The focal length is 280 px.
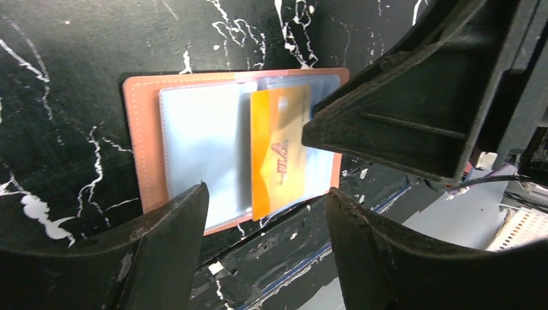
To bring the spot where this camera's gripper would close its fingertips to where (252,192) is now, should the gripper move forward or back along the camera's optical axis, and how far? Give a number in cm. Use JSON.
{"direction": "forward", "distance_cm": 3.2}

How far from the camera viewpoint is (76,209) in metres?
0.142

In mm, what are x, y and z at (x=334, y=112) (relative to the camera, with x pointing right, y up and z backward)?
(35, 25, -151)

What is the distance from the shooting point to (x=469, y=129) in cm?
11.9

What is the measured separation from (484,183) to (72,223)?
0.621 m

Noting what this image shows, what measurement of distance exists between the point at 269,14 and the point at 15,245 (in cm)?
18.0

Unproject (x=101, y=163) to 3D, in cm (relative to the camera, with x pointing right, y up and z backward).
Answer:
(-8.6, -0.3, -14.2)

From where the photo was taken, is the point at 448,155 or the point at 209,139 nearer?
the point at 448,155

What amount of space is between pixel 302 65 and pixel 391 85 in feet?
0.240

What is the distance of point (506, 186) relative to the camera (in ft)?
2.010

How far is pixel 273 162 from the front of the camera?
0.186 metres

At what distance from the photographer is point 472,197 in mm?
495

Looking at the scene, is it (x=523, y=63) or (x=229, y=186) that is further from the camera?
(x=229, y=186)

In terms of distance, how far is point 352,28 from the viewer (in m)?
0.206

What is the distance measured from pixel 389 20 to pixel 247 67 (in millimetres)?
138

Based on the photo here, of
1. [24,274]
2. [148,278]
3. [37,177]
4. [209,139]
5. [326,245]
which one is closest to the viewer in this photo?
[24,274]

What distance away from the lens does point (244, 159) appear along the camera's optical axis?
0.182m

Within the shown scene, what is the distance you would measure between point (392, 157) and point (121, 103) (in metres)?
0.141

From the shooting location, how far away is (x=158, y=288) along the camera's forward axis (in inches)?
3.35

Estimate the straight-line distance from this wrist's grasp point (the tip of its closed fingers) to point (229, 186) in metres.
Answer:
0.042

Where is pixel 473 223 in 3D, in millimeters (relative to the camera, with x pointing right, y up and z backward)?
(413, -133, -558)

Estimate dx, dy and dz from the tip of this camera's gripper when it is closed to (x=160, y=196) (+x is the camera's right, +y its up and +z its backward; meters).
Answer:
(-0.060, -0.005, -0.011)

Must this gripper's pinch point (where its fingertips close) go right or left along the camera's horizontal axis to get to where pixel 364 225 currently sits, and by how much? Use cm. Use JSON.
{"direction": "right", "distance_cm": 3.3}

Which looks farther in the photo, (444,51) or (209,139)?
(209,139)

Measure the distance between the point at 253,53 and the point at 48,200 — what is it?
134mm

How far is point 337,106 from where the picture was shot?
0.489 ft

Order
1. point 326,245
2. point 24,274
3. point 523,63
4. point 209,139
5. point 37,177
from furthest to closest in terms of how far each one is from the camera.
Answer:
point 326,245
point 209,139
point 37,177
point 523,63
point 24,274
